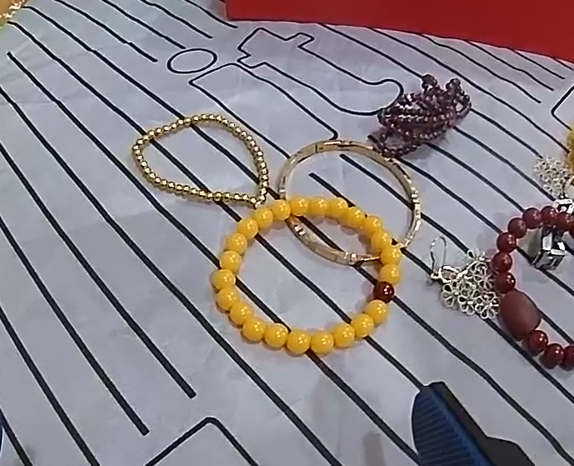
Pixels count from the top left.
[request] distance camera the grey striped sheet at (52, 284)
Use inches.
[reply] Roughly 6.8 in.
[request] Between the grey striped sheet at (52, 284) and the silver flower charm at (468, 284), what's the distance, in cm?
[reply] Roughly 15.2 cm.
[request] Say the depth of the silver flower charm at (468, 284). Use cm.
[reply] Roughly 17.6 cm.
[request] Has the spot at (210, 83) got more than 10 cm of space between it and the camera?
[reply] Yes.
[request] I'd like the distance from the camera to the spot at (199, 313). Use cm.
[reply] Roughly 16.9 cm.
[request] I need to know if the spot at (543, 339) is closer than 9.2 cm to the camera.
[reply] No.
